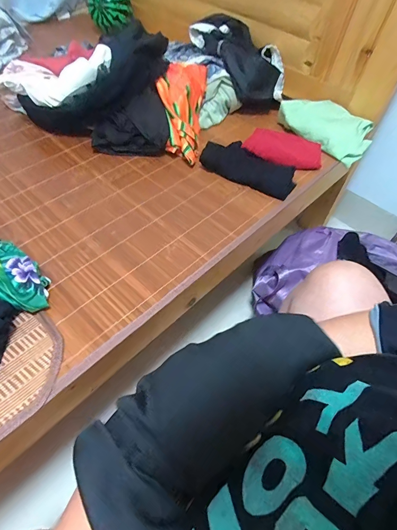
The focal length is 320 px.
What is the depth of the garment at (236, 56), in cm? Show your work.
Opposite edges: (209, 15), (278, 103)
Actual size ≈ 30.3 cm
Apparent size = sqrt((278 - 209)^2 + (103 - 15)^2) = 112 px
Depth = focal length * actual size / apparent size = 320 * 30.3 / 112 = 86.6 cm
